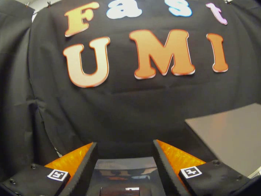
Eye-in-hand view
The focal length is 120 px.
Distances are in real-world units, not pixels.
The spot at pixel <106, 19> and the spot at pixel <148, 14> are 28.8 cm apart.
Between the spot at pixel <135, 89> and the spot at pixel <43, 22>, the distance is 97.5 cm.
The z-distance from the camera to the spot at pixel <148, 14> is 60.8 cm.
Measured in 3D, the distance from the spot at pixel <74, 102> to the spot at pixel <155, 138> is 61.1 cm.
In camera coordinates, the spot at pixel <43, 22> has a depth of 59.0 cm.
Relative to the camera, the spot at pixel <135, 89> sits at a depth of 70.1 cm.
